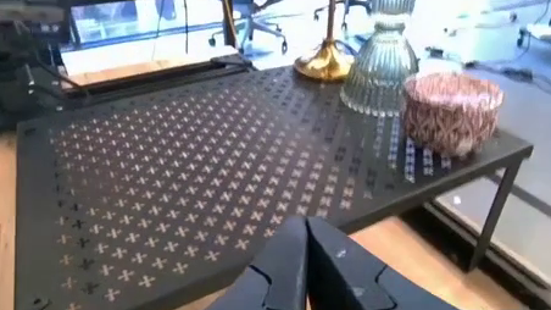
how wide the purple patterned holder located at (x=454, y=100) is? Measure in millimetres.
60 mm.
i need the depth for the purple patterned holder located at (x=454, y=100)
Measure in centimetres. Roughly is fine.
25 cm.
